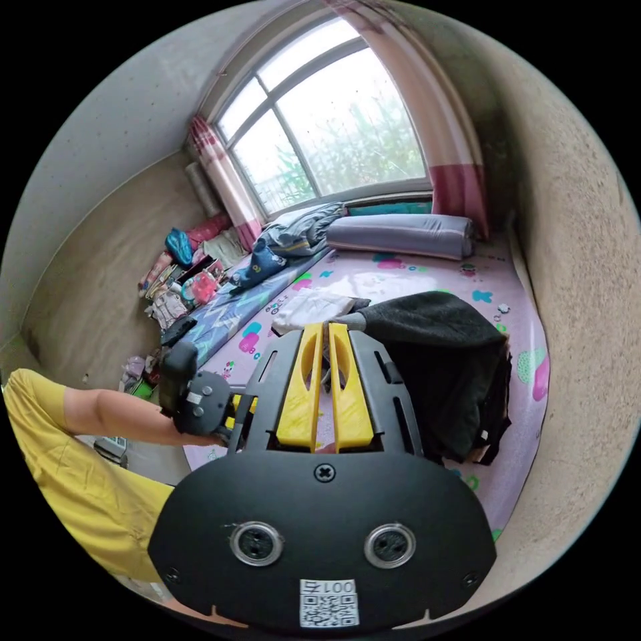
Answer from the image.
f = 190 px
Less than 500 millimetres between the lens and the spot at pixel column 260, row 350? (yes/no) no
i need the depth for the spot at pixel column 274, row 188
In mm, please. 1945 millimetres
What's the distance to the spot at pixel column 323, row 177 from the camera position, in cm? 148.7 centimetres
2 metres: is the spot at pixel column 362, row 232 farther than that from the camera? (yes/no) no
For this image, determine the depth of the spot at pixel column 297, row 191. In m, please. 1.788 metres
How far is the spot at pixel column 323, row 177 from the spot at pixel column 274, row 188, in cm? 81.5 centimetres
